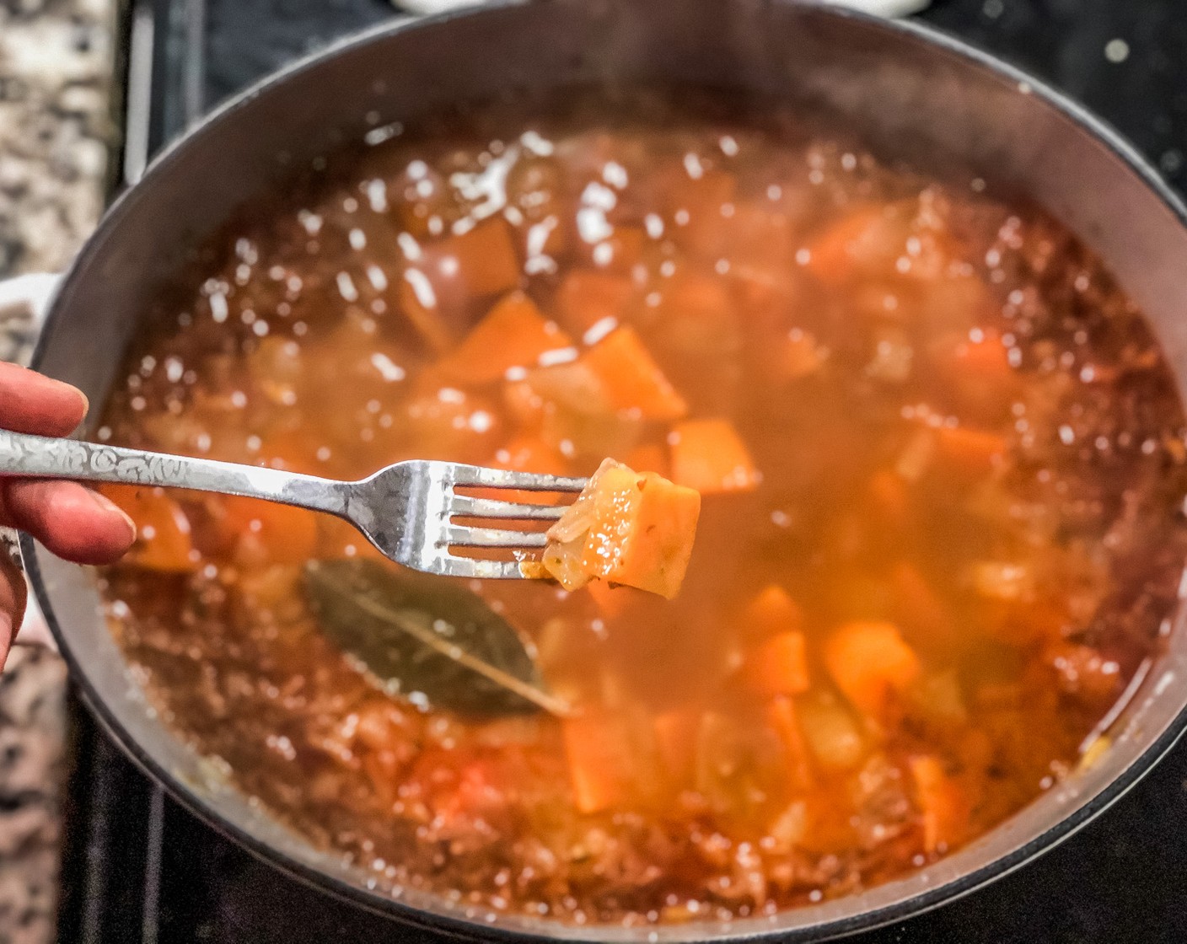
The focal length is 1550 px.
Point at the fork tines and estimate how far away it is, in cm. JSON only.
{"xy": [502, 506], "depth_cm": 30.1}
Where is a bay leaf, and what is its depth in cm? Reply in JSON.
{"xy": [426, 638], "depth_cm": 34.7}
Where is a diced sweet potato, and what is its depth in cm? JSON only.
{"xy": [625, 532], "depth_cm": 29.1}
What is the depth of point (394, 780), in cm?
34.0
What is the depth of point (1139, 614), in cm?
35.2
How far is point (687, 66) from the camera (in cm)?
38.3
